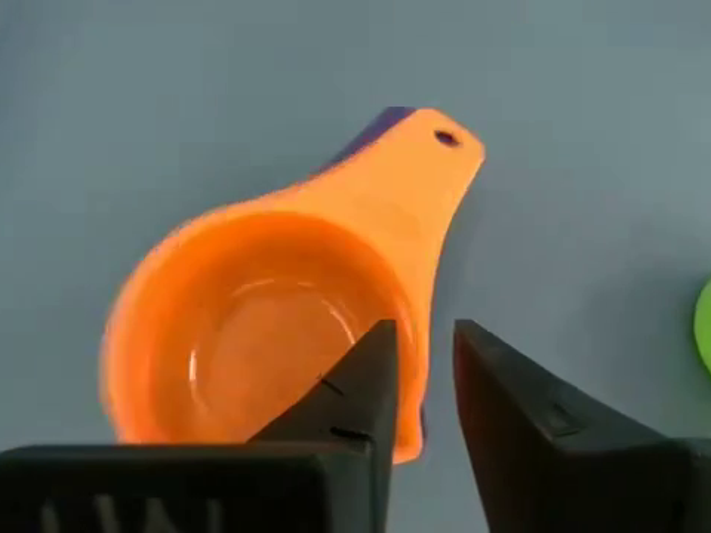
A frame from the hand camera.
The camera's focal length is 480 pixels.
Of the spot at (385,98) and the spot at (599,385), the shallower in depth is the spot at (599,385).
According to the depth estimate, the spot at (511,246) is 19.8 cm from the camera.
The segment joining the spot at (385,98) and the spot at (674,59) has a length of 14.4 cm.
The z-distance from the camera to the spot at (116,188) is 20.7 cm.
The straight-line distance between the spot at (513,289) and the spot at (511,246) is 1.8 cm.
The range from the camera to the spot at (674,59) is 22.1 cm.
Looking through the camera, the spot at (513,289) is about 19.3 cm away.
